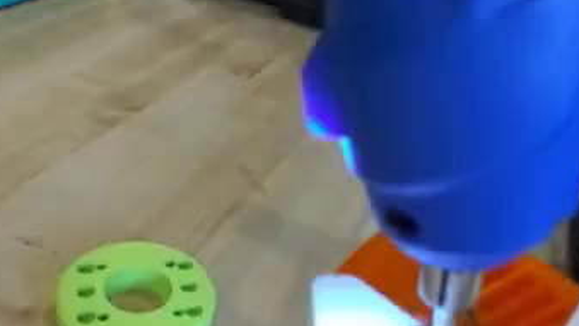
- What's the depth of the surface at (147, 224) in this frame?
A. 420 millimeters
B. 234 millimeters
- A
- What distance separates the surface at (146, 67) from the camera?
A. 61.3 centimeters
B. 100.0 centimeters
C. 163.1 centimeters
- A
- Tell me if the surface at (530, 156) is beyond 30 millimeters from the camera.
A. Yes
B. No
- A
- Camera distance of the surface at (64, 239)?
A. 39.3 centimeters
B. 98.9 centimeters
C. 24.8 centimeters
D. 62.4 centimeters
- A
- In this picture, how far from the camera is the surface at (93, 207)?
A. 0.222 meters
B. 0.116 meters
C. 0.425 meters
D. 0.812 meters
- C
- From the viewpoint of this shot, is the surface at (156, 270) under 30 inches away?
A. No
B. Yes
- B
